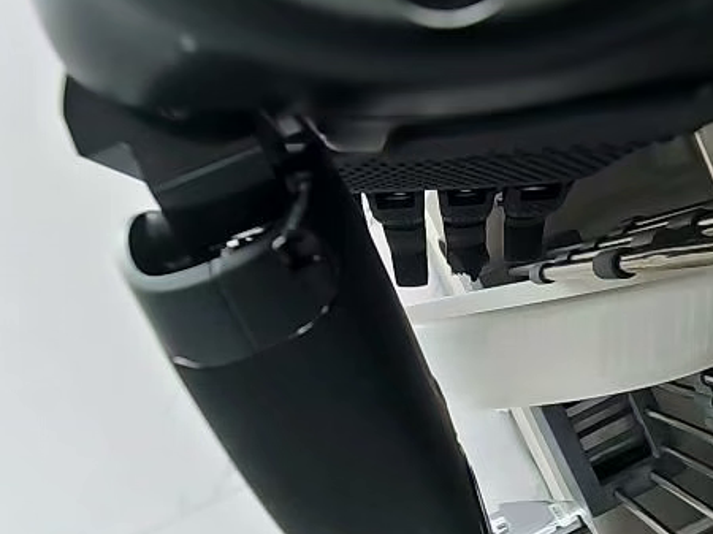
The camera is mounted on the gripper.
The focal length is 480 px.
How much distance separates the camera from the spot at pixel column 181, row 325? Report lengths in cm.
6.3

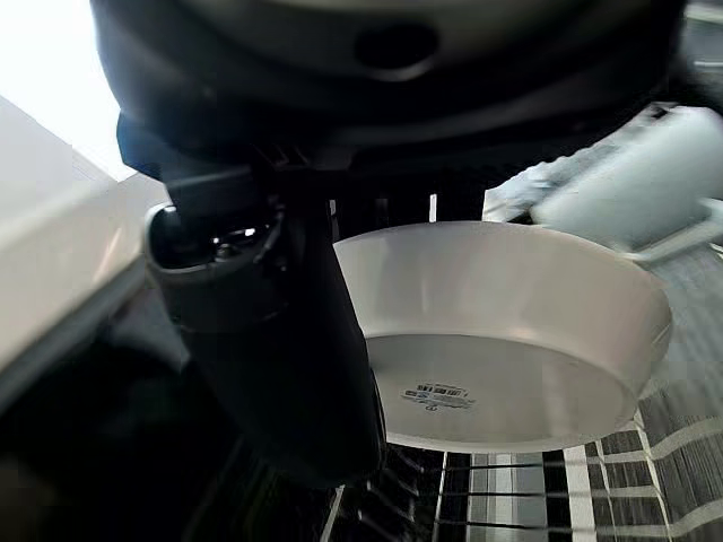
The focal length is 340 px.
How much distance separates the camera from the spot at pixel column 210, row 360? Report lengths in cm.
6.7

